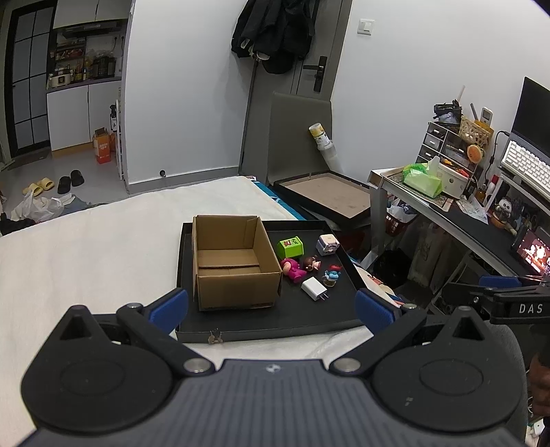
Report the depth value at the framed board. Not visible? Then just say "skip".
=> The camera is 103.7 centimeters from the framed board.
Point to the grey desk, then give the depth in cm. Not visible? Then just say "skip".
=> (447, 220), 50.0 centimeters
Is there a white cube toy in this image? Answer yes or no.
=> Yes
